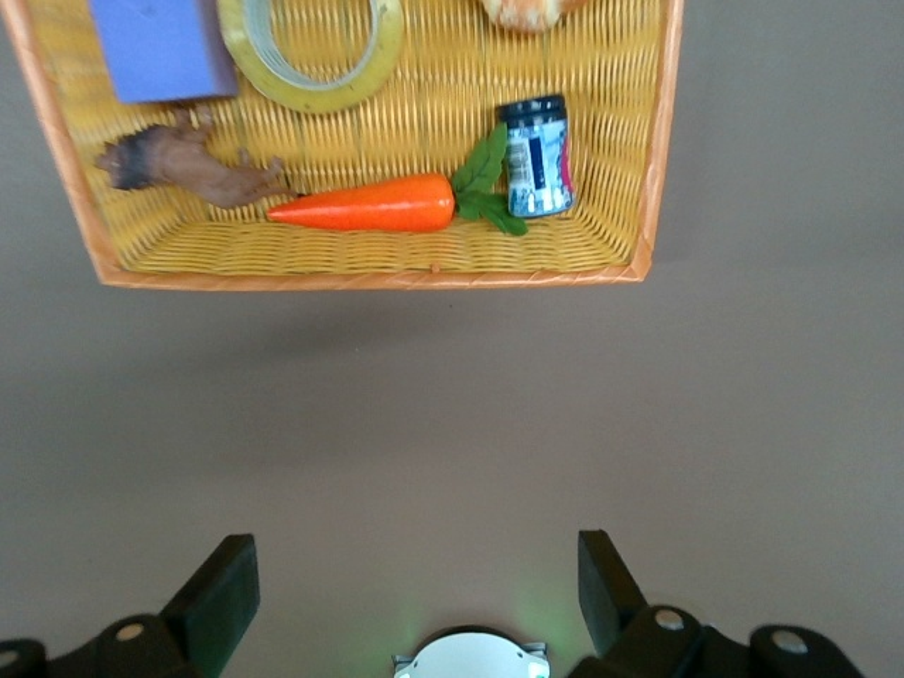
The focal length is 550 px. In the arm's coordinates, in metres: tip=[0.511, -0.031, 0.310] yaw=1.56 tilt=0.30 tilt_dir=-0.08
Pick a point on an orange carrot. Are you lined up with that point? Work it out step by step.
Orange carrot: at (415, 204)
Where the gripper would land: (442, 282)
Offset right in the picture ≈ -0.020 m
Offset up in the picture ≈ 0.052 m
Picture right, in the arm's axes = (cos(yaw), sin(yaw)) = (cos(1.56), sin(1.56)) = (0.011, 1.000)
Picture up, in the arm's axes = (-sin(yaw), cos(yaw)) = (-1.000, 0.011)
Move = offset right × picture right + offset up × picture up = -0.020 × (0.011, 1.000) + 0.052 × (-1.000, 0.011) = (-0.052, -0.019) m
New position = tip + move = (0.511, -0.031) + (-0.052, -0.019) = (0.459, -0.050) m
Length of the move = √((-0.052)² + (-0.019)²) = 0.055 m
Lined up (within 0.02 m)? 0.055 ≥ 0.02, so no
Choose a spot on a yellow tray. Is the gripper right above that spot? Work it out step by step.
Yellow tray: at (610, 57)
Where the gripper would land: (442, 282)
Offset right in the picture ≈ 0.117 m
Offset up in the picture ≈ 0.146 m
Picture right, in the arm's axes = (cos(yaw), sin(yaw)) = (cos(1.56), sin(1.56)) = (0.011, 1.000)
Picture up, in the arm's axes = (-sin(yaw), cos(yaw)) = (-1.000, 0.011)
Move = offset right × picture right + offset up × picture up = 0.117 × (0.011, 1.000) + 0.146 × (-1.000, 0.011) = (-0.145, 0.119) m
New position = tip + move = (0.511, -0.031) + (-0.145, 0.119) = (0.366, 0.088) m
Length of the move = √((-0.145)² + 0.119²) = 0.188 m
Lined up (within 0.02 m)? 0.188 ≥ 0.02, so no
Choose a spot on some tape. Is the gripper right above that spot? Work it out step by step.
Tape: at (246, 27)
Where the gripper would land: (442, 282)
Offset right in the picture ≈ -0.119 m
Offset up in the picture ≈ 0.164 m
Picture right, in the arm's axes = (cos(yaw), sin(yaw)) = (cos(1.56), sin(1.56)) = (0.011, 1.000)
Picture up, in the arm's axes = (-sin(yaw), cos(yaw)) = (-1.000, 0.011)
Move = offset right × picture right + offset up × picture up = -0.119 × (0.011, 1.000) + 0.164 × (-1.000, 0.011) = (-0.165, -0.117) m
New position = tip + move = (0.511, -0.031) + (-0.165, -0.117) = (0.346, -0.148) m
Length of the move = √((-0.165)² + (-0.117)²) = 0.202 m
Lined up (within 0.02 m)? 0.202 ≥ 0.02, so no
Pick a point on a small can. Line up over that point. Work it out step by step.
Small can: at (541, 191)
Where the gripper would land: (442, 282)
Offset right in the picture ≈ 0.069 m
Offset up in the picture ≈ 0.061 m
Picture right, in the arm's axes = (cos(yaw), sin(yaw)) = (cos(1.56), sin(1.56)) = (0.011, 1.000)
Picture up, in the arm's axes = (-sin(yaw), cos(yaw)) = (-1.000, 0.011)
Move = offset right × picture right + offset up × picture up = 0.069 × (0.011, 1.000) + 0.061 × (-1.000, 0.011) = (-0.060, 0.070) m
New position = tip + move = (0.511, -0.031) + (-0.060, 0.070) = (0.451, 0.039) m
Length of the move = √((-0.060)² + 0.070²) = 0.092 m
Lined up already (within 0.02 m)? 0.092 ≥ 0.02, so no
